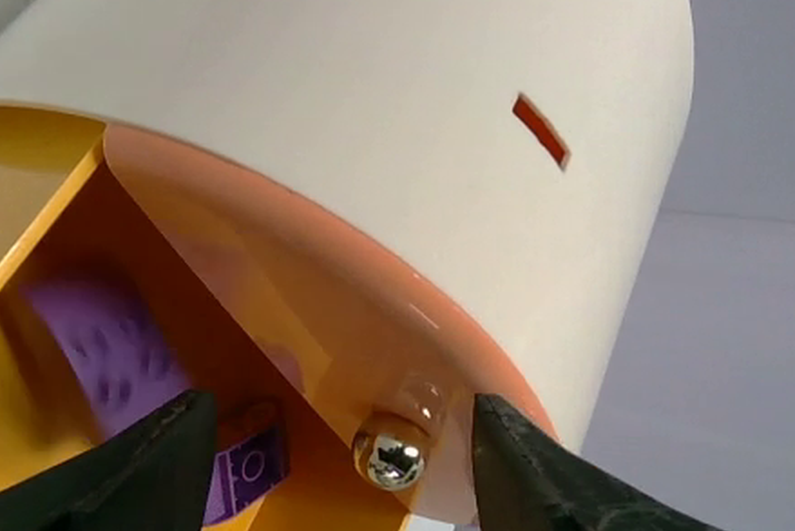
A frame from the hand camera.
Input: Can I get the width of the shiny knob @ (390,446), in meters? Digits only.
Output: 0.022
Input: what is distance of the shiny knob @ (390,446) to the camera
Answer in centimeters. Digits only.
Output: 20.3
